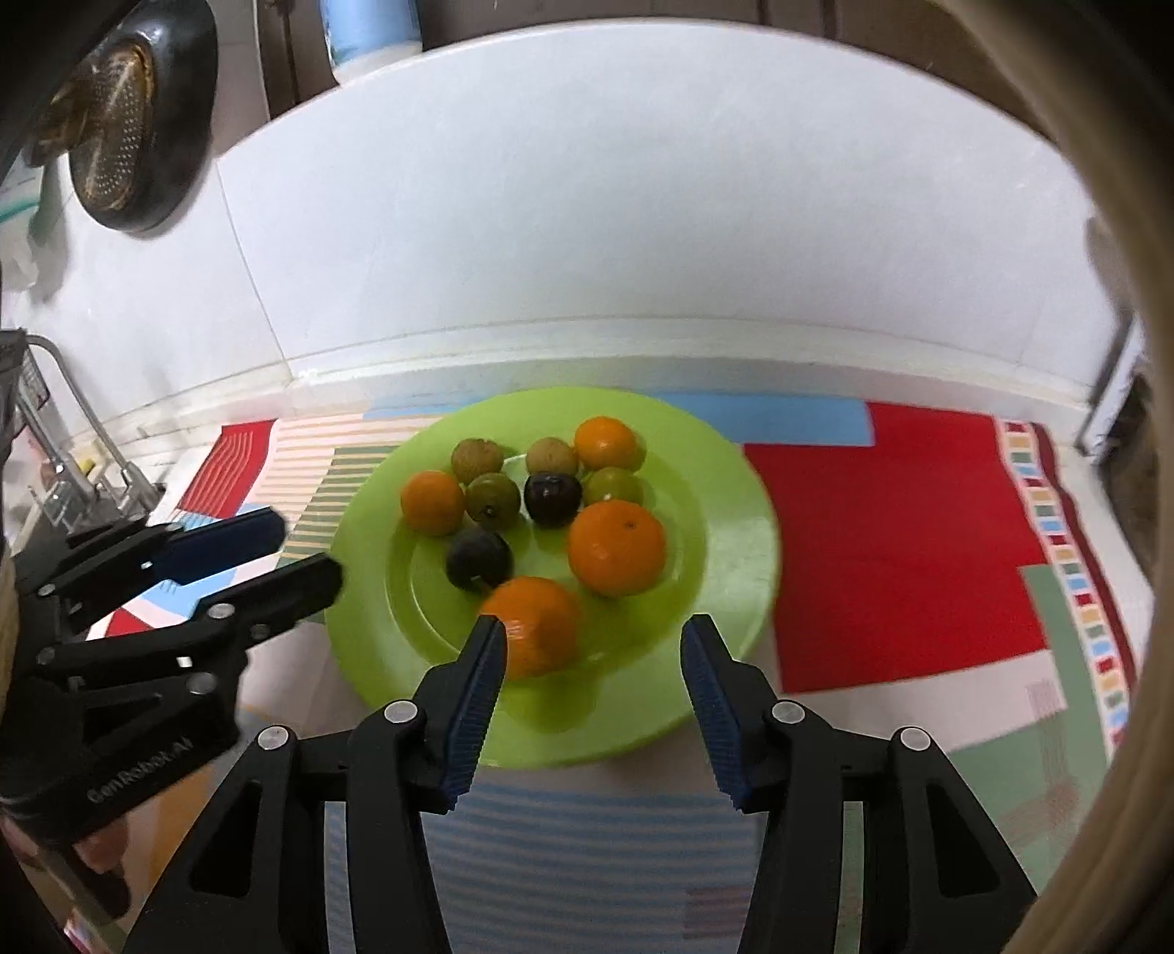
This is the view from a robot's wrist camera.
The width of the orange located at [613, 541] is 3.9 centimetres.
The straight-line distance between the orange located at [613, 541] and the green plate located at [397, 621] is 10.4 centimetres.
